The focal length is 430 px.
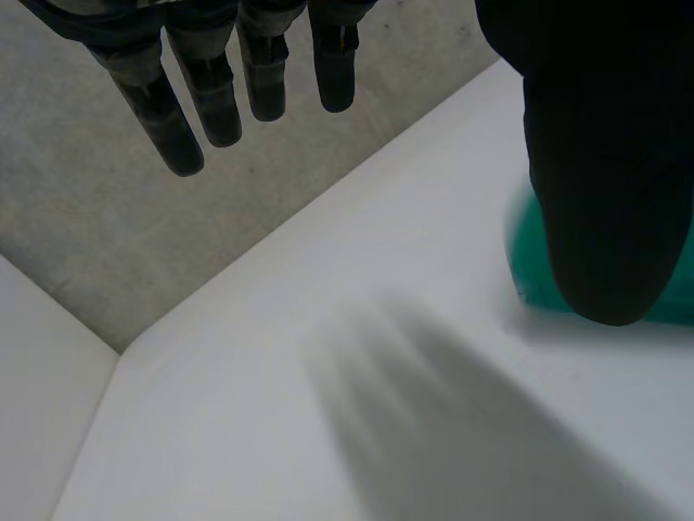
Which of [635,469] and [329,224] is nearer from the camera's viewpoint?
[635,469]

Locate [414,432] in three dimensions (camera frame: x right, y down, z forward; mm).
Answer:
(39, 98, 248)

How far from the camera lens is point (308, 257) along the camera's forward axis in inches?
21.80

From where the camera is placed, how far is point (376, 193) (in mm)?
583

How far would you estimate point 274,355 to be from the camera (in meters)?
0.413

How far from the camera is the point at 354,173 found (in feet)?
2.314

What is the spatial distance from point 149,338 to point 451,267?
20.40 inches

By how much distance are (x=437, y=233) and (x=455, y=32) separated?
0.468 m

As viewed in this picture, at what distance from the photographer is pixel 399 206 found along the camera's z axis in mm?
505

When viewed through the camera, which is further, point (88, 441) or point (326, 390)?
point (88, 441)

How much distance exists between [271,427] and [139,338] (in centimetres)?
46.0

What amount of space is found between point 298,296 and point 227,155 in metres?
0.304

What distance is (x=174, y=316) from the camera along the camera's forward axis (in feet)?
2.226

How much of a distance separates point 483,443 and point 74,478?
0.446m

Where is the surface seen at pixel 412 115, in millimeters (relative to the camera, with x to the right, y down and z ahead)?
(109, -252, 720)

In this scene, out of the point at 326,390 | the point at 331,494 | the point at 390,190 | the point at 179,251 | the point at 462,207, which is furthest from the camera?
the point at 179,251

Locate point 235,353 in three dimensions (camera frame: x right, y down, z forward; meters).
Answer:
(-0.122, 0.097, 0.463)

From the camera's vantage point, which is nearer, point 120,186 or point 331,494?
point 331,494

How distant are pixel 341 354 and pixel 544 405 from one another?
0.562ft

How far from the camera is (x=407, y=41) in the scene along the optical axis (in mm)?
684

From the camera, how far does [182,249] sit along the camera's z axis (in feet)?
2.247

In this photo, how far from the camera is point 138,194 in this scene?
0.644m

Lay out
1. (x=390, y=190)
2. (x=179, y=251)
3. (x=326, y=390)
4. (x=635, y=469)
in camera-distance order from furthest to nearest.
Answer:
(x=179, y=251) > (x=390, y=190) > (x=326, y=390) > (x=635, y=469)
